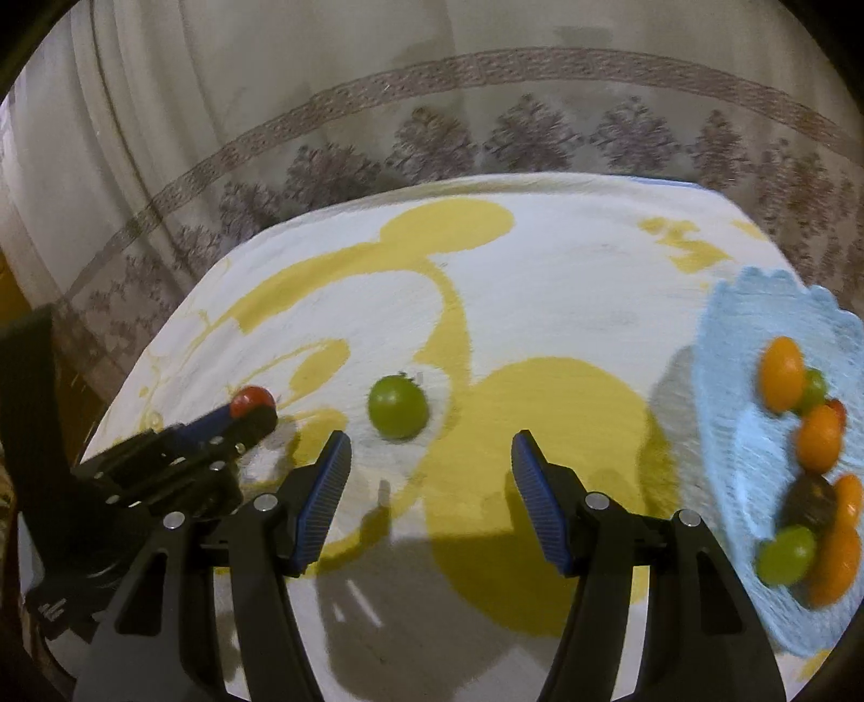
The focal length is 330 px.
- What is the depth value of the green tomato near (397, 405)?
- It's roughly 17.4 centimetres from the lens.
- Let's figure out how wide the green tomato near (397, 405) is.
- Approximately 3.3 centimetres.
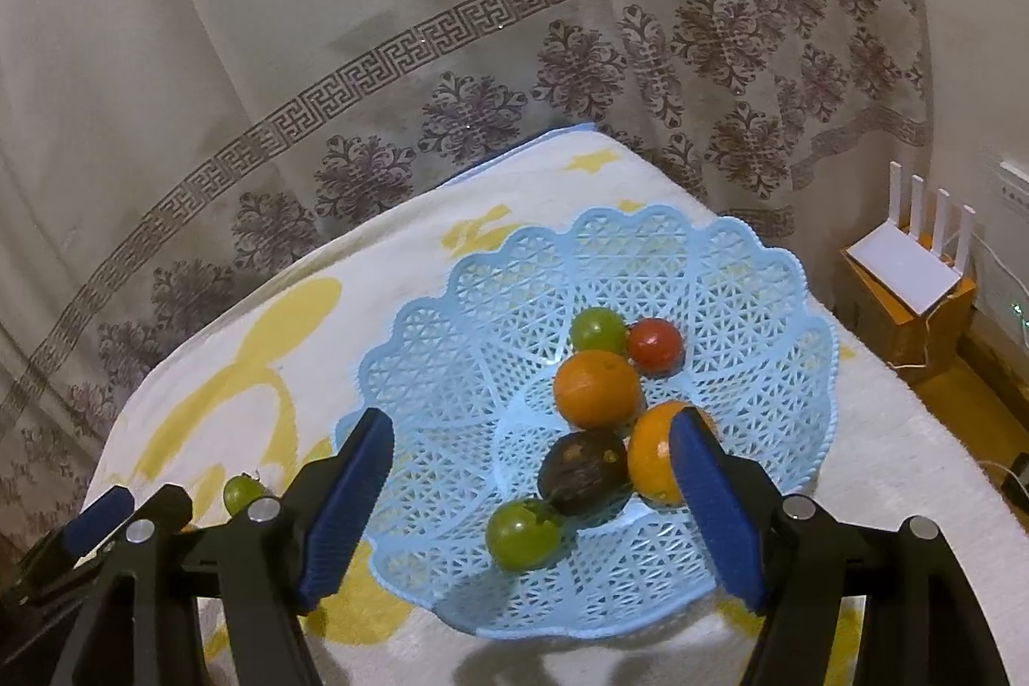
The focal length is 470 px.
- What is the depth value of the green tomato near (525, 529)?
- It's roughly 15.4 centimetres from the lens.
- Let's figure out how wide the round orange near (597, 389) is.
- Approximately 3.8 centimetres.
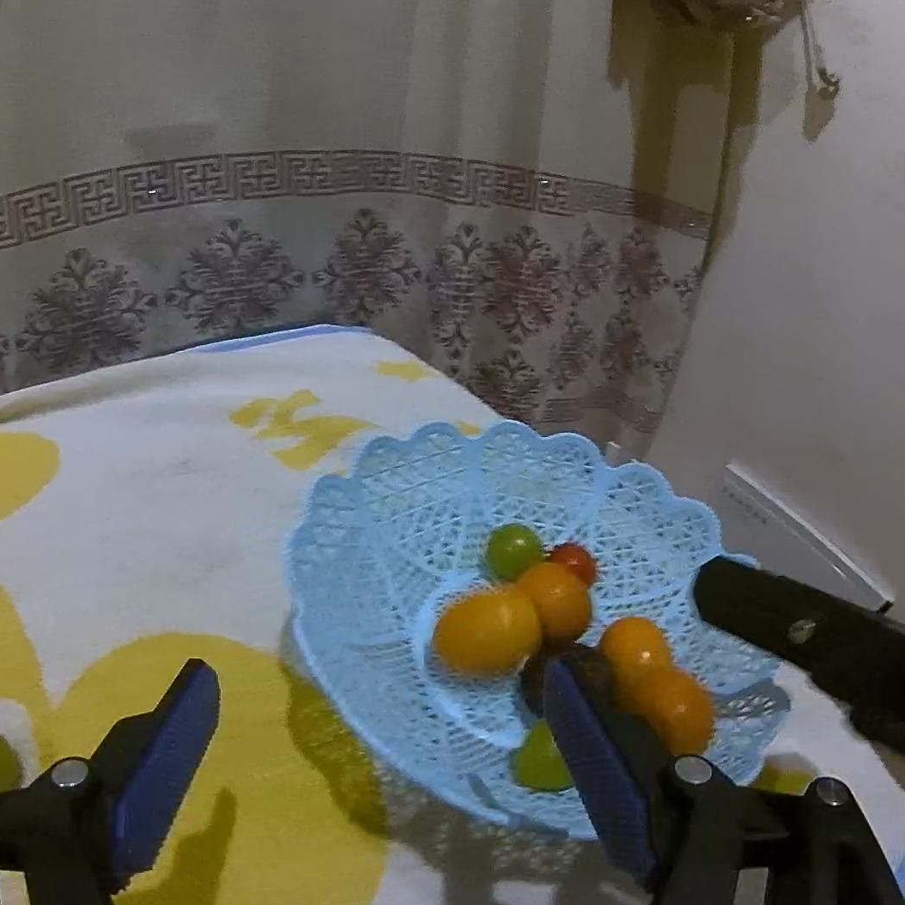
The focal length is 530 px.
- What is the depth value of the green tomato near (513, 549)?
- It's roughly 24.7 centimetres from the lens.
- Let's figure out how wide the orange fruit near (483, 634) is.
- Approximately 4.1 centimetres.
